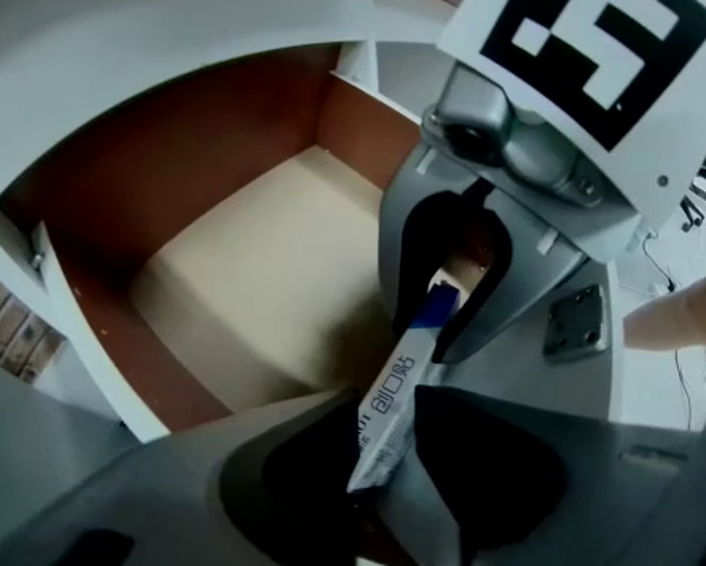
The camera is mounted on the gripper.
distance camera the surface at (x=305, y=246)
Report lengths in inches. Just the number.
9.4

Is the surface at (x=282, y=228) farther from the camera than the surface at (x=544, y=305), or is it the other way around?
surface at (x=282, y=228)

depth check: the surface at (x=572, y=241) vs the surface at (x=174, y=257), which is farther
surface at (x=174, y=257)

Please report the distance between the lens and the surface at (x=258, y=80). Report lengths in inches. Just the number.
6.3

